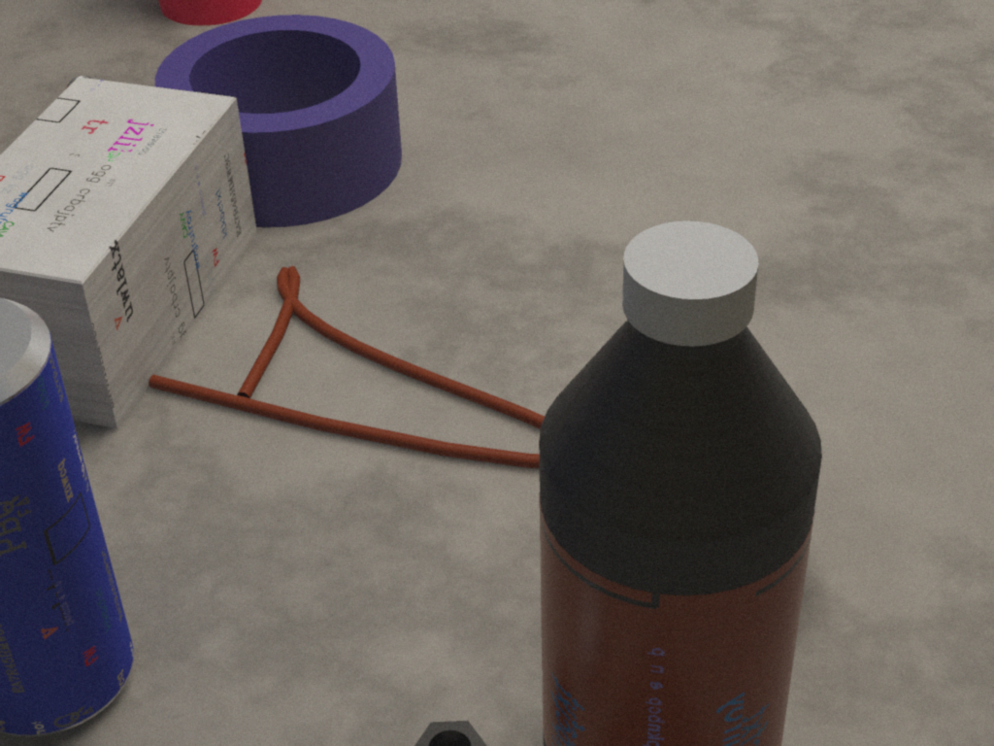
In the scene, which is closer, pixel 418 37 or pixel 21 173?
pixel 21 173

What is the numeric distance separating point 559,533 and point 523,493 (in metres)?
0.17

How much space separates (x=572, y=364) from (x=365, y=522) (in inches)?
4.42

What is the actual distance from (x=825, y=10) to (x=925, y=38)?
0.186 ft

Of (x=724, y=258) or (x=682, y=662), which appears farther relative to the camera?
(x=682, y=662)

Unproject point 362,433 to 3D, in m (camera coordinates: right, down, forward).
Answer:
(-0.049, 0.022, 0.574)

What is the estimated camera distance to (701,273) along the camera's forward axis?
34.6 cm

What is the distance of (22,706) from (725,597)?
0.720 feet

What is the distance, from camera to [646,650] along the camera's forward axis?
38.5cm

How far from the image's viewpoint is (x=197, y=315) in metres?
0.64

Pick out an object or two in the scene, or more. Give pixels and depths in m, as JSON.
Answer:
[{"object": "bottle", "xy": [675, 513], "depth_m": 0.358}, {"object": "box", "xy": [122, 229], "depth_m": 0.566}]

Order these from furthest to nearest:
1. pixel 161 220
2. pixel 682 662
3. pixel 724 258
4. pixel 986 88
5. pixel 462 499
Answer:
pixel 986 88 > pixel 161 220 > pixel 462 499 > pixel 682 662 > pixel 724 258

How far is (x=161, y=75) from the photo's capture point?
2.281ft

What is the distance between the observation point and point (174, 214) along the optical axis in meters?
0.60

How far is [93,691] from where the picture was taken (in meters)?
0.47

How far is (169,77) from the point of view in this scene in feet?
2.28

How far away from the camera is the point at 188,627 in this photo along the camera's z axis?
20.07 inches

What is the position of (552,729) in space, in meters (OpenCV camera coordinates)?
(0.016, 0.100, 0.438)
